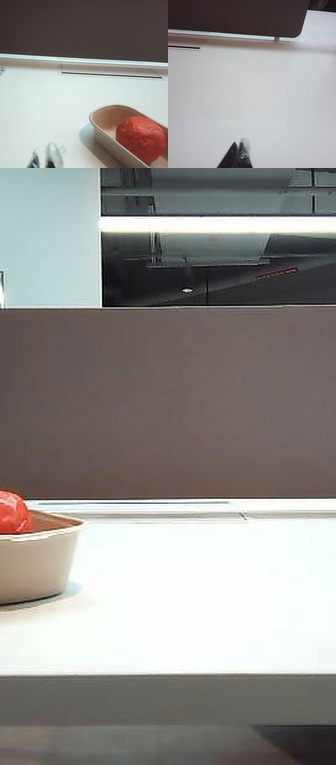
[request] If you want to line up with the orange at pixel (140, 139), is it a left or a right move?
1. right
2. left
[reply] 1.
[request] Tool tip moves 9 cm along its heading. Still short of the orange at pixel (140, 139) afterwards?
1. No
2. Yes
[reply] 2.
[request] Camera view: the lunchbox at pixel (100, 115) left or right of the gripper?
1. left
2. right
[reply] 2.
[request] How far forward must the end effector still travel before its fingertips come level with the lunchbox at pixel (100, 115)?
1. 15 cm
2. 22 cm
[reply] 2.
